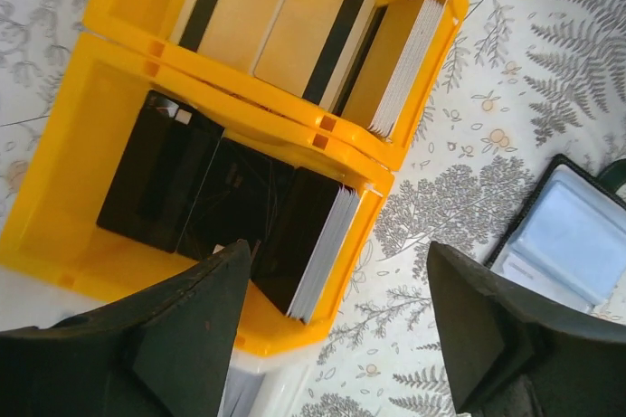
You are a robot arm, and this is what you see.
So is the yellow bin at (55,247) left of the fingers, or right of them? left
